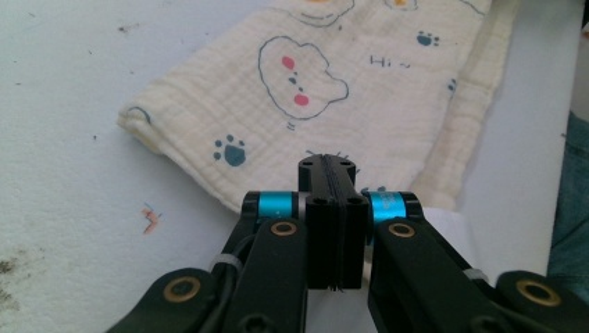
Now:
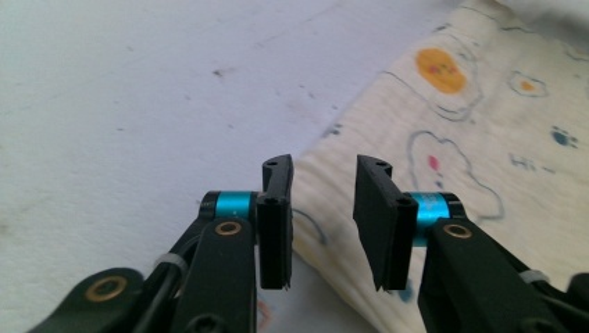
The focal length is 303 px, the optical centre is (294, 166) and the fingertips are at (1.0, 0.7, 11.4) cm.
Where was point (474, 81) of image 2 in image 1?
out of view
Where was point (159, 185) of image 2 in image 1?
[56, 126]
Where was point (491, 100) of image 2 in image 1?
[362, 10]
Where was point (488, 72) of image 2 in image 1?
out of view
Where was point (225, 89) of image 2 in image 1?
[129, 42]
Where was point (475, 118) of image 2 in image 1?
[343, 24]
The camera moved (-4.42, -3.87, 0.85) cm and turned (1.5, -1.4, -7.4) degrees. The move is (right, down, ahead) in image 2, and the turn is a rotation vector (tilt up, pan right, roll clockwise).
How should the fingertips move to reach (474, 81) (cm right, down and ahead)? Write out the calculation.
Match in image 1: out of view, so can't triangulate
Depth: about 22.1 cm
Right of the camera: about 13.3 cm
Down from the camera: about -6.3 cm
From the fingertips = (right, down, depth) - fingertips = (13.3, -6.3, 22.1) - (1.0, 0.7, 11.4) = (12.3, -7.0, 10.7) cm
If I closed now, would that point be between the fingertips? no
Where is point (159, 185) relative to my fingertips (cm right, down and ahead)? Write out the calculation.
Match in image 1: (56, 126)
Lens distortion: small
With the camera's turn undone = (56, 126) rotated by (-1.5, 1.4, 7.4) degrees = (75, 106)
Disparity in x = 75 - 159 = -84 px
Pixels from centre = 75 - 294 = -219 px
Depth = (focal length * move right - pixels from centre * move ahead) / disparity = (303 * (-4.42) - (-219) * 0.85) / (-84) = (-1339.26 - (-186.15)) / (-84) = -1153.11 / (-84) = 13.7 cm
Right of the camera = (x - centre x) * depth / focal length = (159 - 294) * 13.7 / 303 = -6.1 cm
Down from the camera = (y - centre y) * depth / focal length = (185 - 166) * 13.7 / 303 = 0.9 cm
From the fingertips = (right, down, depth) - fingertips = (-6.1, 0.9, 13.7) - (1.0, 0.7, 11.4) = (-7.1, 0.2, 2.3) cm
If I closed now, would that point be between the fingertips? no
